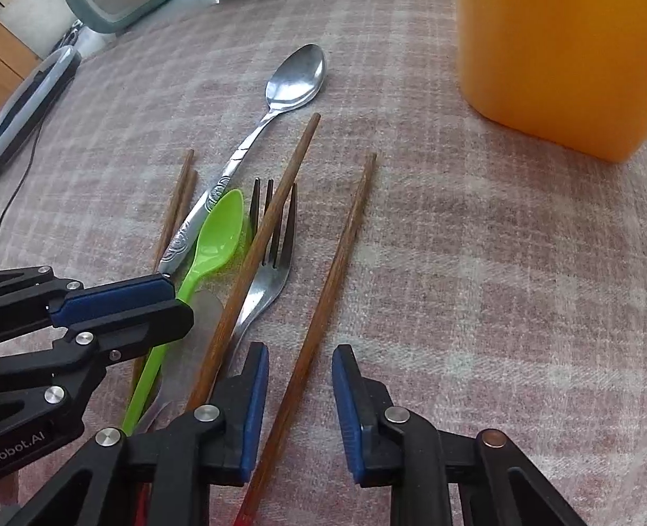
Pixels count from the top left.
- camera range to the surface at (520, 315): 117 mm.
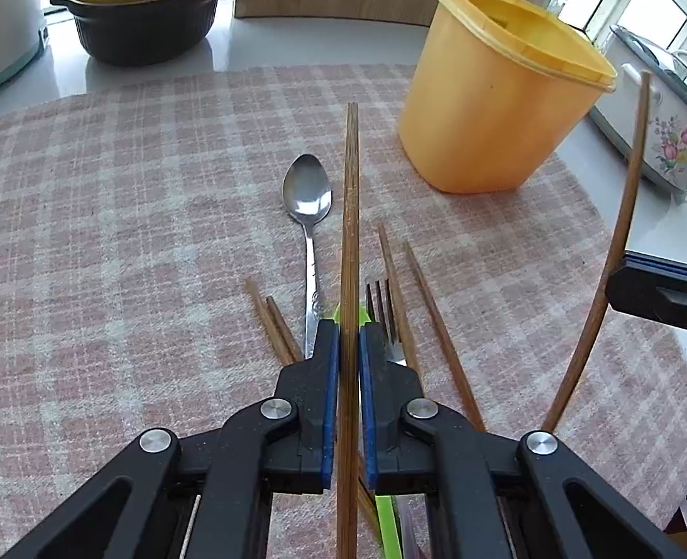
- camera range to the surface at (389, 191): 284 mm.
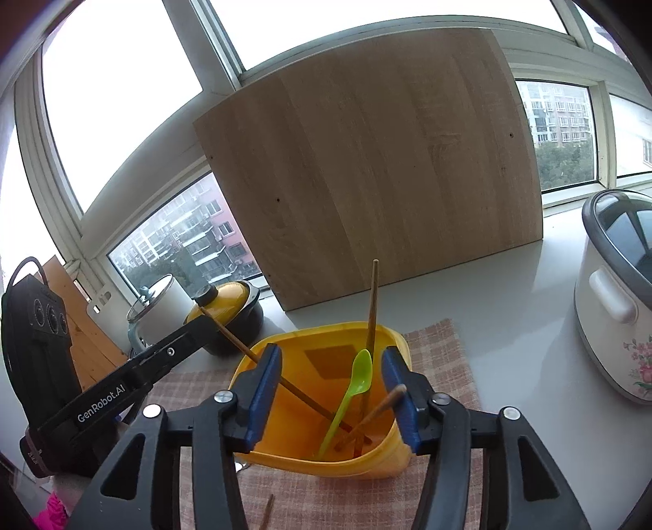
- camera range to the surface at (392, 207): 375 mm.
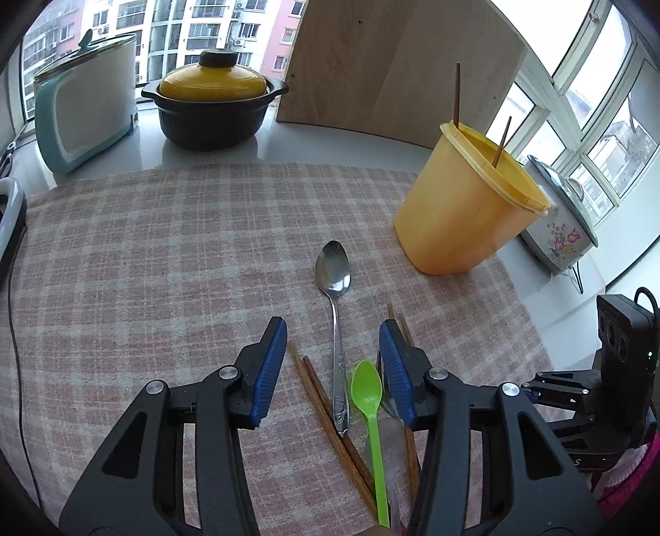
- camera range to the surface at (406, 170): 410 mm.
